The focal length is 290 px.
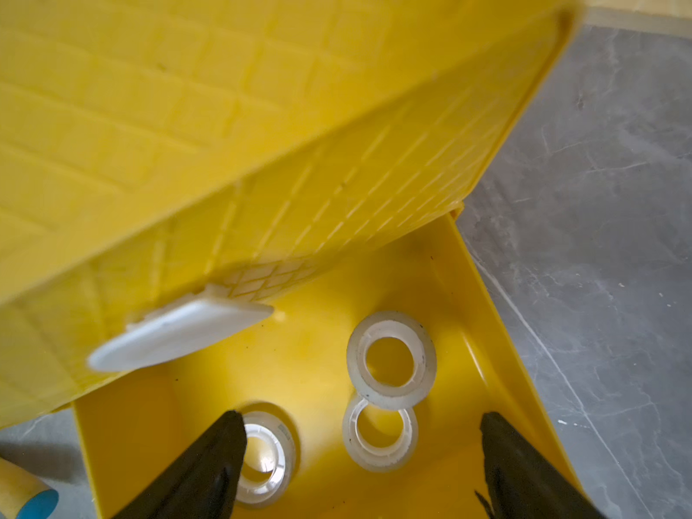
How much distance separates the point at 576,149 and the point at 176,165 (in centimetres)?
32.1

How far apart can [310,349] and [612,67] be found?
0.355 metres

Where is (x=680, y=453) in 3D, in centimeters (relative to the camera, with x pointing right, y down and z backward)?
(24.7, 13.4, -20.5)

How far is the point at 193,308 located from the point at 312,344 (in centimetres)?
12.3

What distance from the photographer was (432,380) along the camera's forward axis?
146 millimetres

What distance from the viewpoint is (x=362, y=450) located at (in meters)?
0.160

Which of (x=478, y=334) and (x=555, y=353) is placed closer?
(x=478, y=334)

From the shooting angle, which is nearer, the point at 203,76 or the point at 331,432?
the point at 203,76

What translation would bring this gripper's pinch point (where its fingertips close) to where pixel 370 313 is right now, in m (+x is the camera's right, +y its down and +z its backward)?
(0.011, -0.021, -0.081)

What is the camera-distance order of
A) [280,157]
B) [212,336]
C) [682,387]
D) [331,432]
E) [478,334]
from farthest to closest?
[682,387] → [331,432] → [478,334] → [212,336] → [280,157]

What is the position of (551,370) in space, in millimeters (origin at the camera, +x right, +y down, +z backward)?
(164, 82, -226)

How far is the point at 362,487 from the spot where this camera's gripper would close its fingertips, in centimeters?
9.6

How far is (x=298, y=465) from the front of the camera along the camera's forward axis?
0.170m

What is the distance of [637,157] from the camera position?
0.802ft

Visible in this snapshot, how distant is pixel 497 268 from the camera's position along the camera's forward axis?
24.5 centimetres

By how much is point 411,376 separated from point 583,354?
0.539 feet

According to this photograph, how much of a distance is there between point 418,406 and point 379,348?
37 millimetres

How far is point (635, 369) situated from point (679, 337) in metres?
0.042

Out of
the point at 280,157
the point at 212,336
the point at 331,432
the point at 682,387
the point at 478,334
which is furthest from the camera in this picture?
the point at 682,387

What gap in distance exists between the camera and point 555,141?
25.7cm

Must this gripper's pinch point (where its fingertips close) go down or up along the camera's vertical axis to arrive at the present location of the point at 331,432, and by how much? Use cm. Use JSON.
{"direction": "down", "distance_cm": 4.3}

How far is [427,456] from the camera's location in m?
0.159

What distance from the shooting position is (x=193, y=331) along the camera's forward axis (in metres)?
0.073

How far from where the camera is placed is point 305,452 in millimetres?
171

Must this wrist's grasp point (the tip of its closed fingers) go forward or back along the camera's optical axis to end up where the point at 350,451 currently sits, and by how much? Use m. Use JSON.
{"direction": "forward", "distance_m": 0.066}

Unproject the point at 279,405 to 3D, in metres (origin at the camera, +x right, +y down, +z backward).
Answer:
(-0.039, 0.081, -0.176)

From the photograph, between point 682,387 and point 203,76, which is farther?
point 682,387
